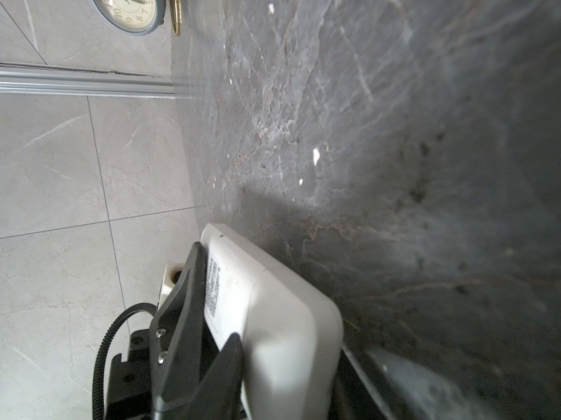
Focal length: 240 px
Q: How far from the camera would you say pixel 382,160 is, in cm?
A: approx. 6.8 cm
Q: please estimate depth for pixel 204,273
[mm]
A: approx. 146 mm
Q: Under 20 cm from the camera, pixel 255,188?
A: yes
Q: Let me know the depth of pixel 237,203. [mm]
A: approx. 209 mm
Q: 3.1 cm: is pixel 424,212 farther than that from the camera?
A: yes
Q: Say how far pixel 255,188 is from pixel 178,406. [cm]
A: approx. 12.4 cm
